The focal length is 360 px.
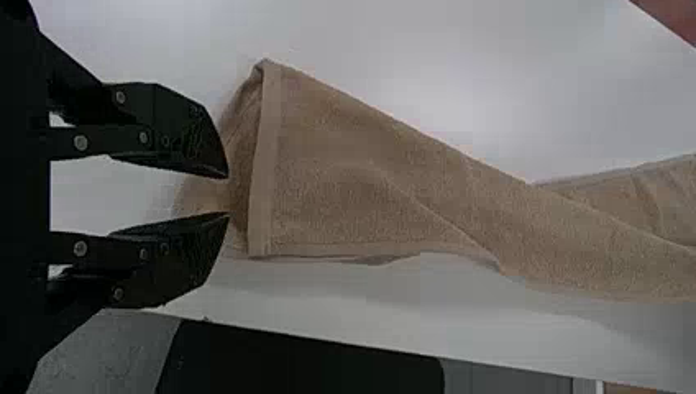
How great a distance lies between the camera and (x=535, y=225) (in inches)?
13.53

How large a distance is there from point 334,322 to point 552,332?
251 mm

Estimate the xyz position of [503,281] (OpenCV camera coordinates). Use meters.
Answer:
(0.160, 0.089, 0.366)

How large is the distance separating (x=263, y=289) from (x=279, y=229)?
0.05m

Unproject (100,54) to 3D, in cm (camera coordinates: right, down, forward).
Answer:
(-18.2, -10.4, 25.9)

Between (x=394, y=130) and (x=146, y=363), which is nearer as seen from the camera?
(x=394, y=130)

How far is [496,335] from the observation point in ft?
1.15

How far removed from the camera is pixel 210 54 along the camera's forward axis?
0.29m

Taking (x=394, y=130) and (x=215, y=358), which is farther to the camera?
(x=215, y=358)

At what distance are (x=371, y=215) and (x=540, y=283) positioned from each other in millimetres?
203

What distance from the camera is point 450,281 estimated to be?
34.2 centimetres

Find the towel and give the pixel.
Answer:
(353,173)

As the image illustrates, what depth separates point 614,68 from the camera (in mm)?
539

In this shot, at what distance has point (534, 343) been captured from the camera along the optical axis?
0.36 metres

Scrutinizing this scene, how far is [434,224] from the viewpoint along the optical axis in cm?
29.8

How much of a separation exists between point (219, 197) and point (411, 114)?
0.21 meters

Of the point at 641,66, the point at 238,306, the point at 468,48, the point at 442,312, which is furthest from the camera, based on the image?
the point at 641,66

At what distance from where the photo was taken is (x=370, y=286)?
309 mm
